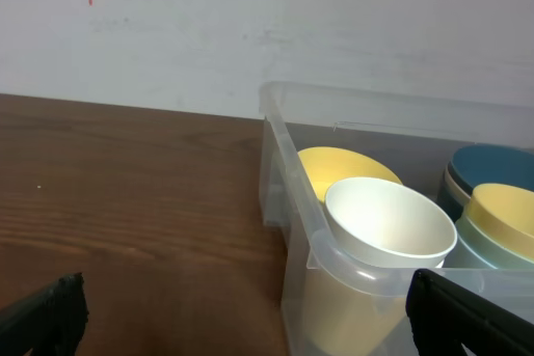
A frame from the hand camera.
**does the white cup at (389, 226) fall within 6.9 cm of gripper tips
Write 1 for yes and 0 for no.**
0

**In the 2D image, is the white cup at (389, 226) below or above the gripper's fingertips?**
above

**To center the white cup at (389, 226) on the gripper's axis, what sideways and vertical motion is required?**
right 10.3 cm, down 6.5 cm

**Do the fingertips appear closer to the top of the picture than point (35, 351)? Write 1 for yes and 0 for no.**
1

